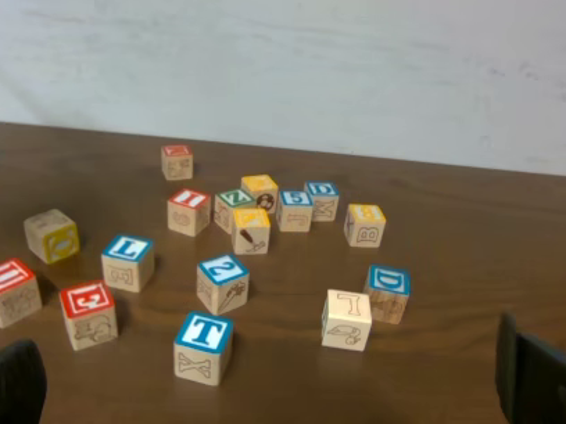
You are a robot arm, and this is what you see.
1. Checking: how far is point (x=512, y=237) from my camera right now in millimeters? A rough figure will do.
~492 mm
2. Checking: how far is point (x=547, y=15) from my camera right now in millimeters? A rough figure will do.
~552 mm
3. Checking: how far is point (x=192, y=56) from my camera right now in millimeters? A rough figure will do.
~561 mm
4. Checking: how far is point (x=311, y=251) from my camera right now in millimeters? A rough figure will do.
~424 mm
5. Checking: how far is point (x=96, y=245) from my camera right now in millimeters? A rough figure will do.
~390 mm
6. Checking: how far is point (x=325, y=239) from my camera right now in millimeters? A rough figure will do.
~446 mm
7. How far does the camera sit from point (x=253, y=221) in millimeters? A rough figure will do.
~398 mm
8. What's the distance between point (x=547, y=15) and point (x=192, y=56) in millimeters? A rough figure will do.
~435 mm
